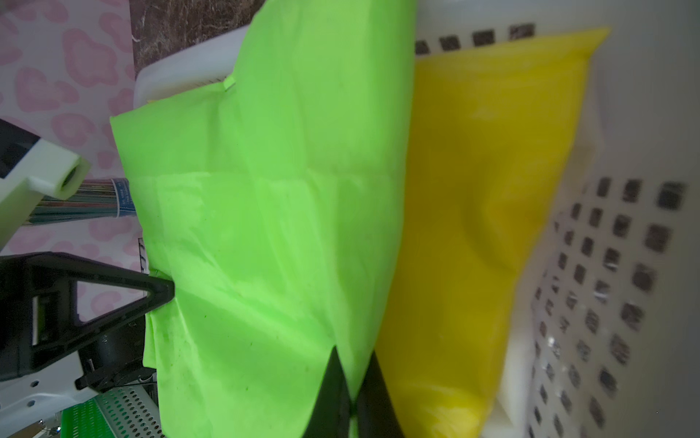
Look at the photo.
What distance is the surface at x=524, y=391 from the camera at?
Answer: about 11.0 centimeters
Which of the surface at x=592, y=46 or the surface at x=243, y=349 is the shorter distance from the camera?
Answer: the surface at x=592, y=46
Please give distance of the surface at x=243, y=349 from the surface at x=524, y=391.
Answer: about 14.4 centimeters
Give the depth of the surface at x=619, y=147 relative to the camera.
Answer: about 7.7 centimeters
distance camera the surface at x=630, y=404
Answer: about 6.4 centimeters
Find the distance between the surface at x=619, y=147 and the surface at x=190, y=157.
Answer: about 18.4 centimeters
